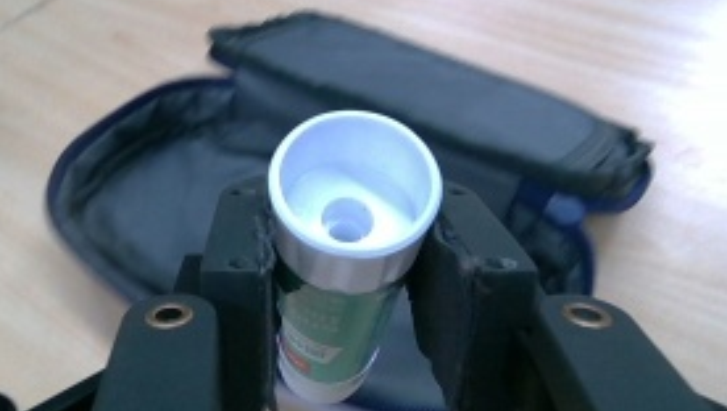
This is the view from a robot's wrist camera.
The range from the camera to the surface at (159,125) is 0.284 metres.
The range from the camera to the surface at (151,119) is 0.277 metres.
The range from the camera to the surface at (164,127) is 0.288 metres.
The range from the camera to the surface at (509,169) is 0.227 metres.
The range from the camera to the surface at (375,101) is 0.247 metres.
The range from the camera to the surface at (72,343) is 0.236 metres.
